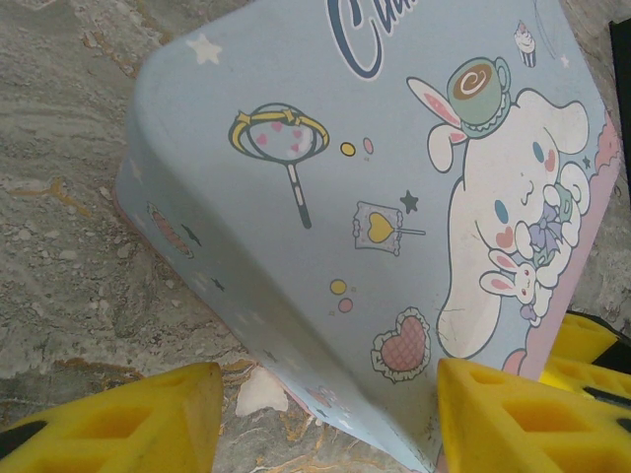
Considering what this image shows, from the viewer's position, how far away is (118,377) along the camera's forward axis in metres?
0.12

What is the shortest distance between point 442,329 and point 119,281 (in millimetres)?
101

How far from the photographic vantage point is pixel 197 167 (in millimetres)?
69

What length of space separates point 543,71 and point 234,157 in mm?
131

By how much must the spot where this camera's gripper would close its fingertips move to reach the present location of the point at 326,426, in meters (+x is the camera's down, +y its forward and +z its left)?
(0.044, 0.067, -0.001)

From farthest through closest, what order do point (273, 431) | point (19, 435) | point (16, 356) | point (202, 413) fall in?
point (273, 431), point (16, 356), point (202, 413), point (19, 435)

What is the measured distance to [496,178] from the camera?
4.66 inches

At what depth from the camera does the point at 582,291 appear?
29.3 cm

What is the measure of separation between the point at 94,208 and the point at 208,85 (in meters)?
0.08

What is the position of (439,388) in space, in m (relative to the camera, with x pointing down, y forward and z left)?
(0.035, 0.089, -0.028)

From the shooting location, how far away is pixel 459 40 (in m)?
0.12

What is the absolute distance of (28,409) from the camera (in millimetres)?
109

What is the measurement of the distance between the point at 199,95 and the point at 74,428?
6.1 centimetres

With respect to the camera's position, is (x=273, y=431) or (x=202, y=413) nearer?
(x=202, y=413)

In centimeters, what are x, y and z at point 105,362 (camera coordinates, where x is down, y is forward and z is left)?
(3.9, 12.1, 6.8)

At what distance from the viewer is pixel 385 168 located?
9.3 cm

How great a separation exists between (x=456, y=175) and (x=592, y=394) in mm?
108

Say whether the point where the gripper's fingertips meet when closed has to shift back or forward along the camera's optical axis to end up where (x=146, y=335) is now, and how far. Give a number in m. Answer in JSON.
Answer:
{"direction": "forward", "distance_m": 0.035}

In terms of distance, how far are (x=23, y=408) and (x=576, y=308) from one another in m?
0.33

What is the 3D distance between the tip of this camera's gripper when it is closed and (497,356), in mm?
52

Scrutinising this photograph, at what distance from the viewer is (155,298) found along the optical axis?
5.15 inches

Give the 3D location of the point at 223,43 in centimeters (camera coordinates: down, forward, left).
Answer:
(-3.7, 7.4, 1.9)

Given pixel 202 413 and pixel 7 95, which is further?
pixel 7 95

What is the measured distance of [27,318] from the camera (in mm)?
111

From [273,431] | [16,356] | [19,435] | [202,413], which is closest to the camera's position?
[19,435]

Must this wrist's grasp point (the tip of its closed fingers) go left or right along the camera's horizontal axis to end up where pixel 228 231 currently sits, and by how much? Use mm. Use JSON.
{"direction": "left", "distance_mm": 18}

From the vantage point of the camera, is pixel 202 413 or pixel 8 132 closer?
pixel 202 413
